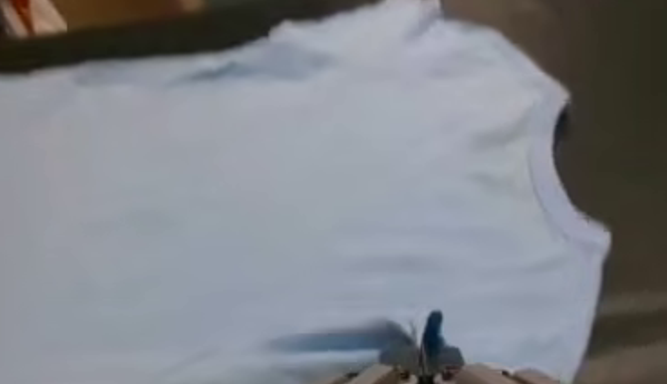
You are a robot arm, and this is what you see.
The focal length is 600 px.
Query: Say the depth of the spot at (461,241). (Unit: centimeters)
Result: Approx. 37.4 cm.
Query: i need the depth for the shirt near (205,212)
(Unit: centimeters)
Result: Approx. 44.8 cm.
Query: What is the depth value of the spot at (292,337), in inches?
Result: Approx. 12.8 in.
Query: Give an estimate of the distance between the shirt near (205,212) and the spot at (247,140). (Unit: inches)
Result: Approx. 3.6 in.
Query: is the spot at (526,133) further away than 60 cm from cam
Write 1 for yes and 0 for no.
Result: 0
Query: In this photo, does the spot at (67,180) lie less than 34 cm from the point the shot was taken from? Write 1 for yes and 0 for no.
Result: 0
